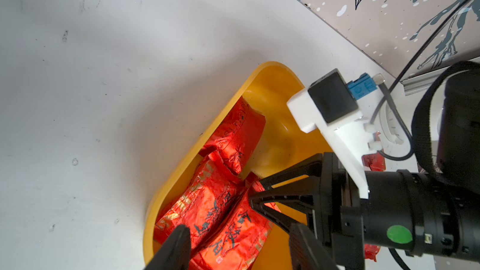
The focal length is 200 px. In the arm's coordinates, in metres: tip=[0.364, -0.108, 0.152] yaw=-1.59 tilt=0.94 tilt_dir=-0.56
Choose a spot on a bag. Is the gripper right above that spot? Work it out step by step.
Bag: pixel (234, 139)
Spot straight below the gripper: (172, 209)
Gap right in the picture ≈ 0.064 m
Gap up in the picture ≈ 0.066 m
Picture right, in the arm's axes = (cos(yaw), sin(yaw)) = (cos(-1.59), sin(-1.59)) = (-0.019, -1.000)
Picture up, in the arm's axes = (-sin(yaw), cos(yaw)) = (1.000, -0.019)
Move = gap right * picture right + gap up * picture up = 0.064 * (-0.019, -1.000) + 0.066 * (1.000, -0.019) = (0.065, -0.065) m
New position = tip + move = (0.364, -0.108) + (0.065, -0.065) = (0.429, -0.173) m
Distance to move = sqrt(0.065^2 + (-0.065)^2) = 0.092 m
Lined up (within 0.02 m)? 0.092 >= 0.02, so no
